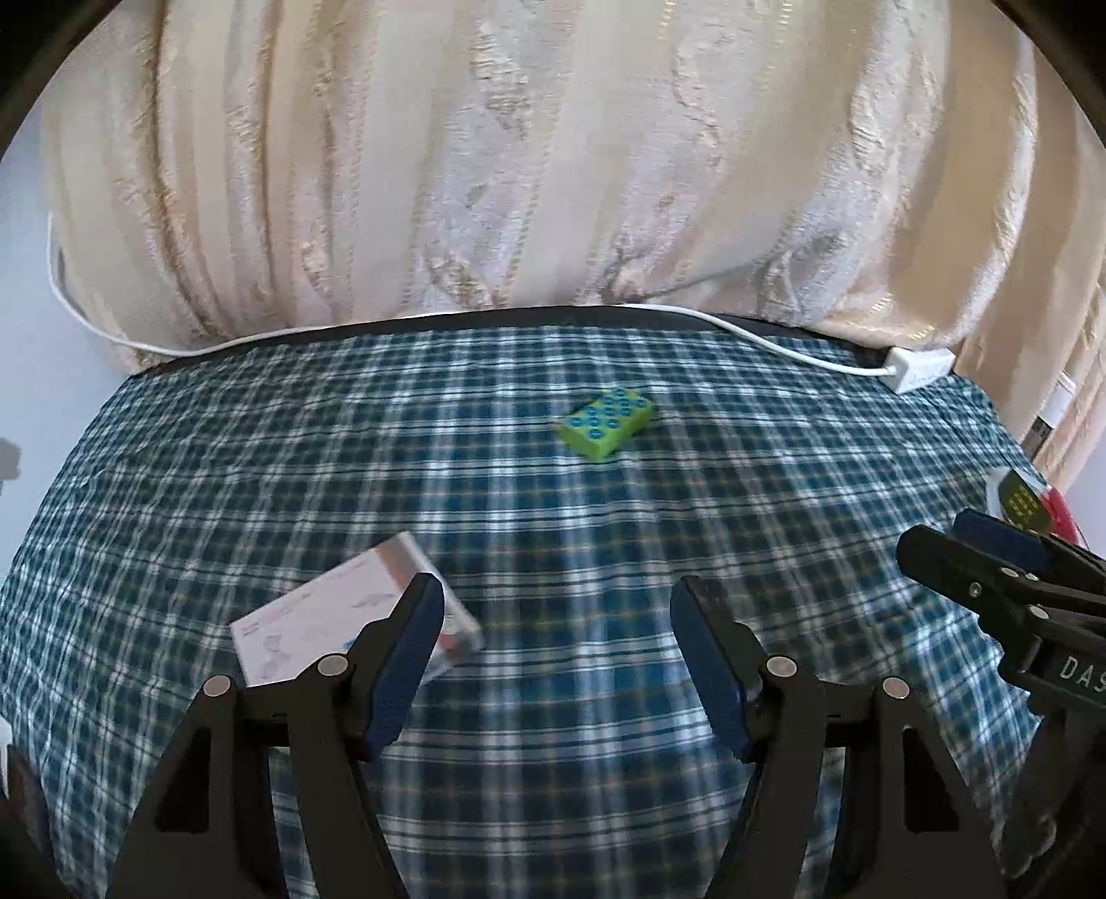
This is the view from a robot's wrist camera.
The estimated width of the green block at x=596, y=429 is 3.4 cm.
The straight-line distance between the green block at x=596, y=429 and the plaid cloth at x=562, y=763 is 18.3 cm.
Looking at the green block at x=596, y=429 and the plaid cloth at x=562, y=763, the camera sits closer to the plaid cloth.
